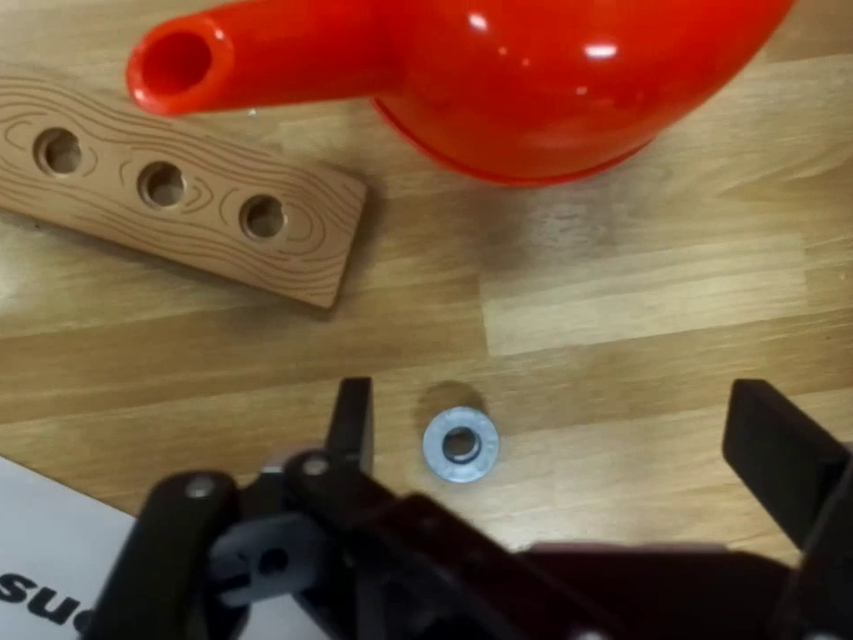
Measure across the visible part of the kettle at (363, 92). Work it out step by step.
Actual span ≈ 10.6 cm
Edges: (130, 92), (713, 92)
Span in pixels = 713 - 130 = 583 px
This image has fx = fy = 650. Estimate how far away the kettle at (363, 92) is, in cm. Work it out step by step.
Distance = focal length · actual span / span in pixels = 650 · 10.6 / 583 = 11.8 cm
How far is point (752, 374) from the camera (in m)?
0.21
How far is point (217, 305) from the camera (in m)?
0.20
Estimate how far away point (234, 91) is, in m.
0.11
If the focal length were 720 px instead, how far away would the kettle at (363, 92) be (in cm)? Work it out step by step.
Distance = focal length · actual span / span in pixels = 720 · 10.6 / 583 = 13.1 cm
